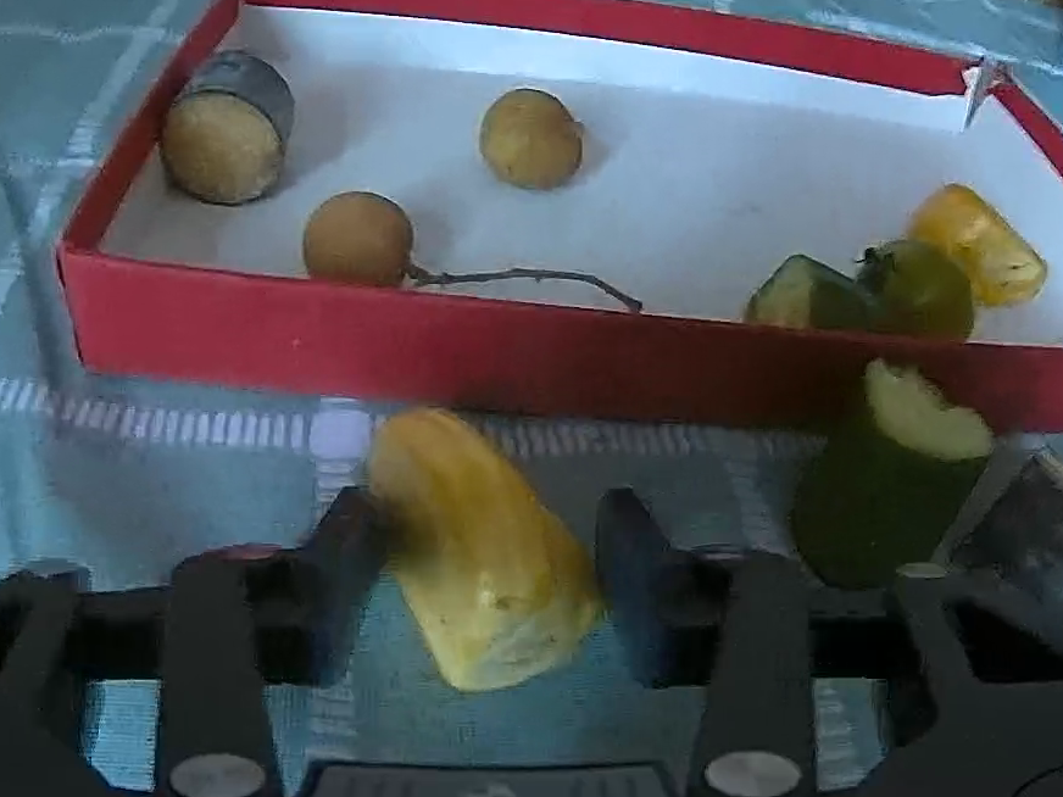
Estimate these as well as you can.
[request] Is the 1.9 centimetres opening of the gripper wide enough for the round brown fruit at column 533, row 141? Yes or no?
[reply] No.
[request] Seen from the wrist camera, is moving the red shallow box at column 736, row 141 toward the round brown fruit at column 533, row 141 a move to the right or to the left?
[reply] left
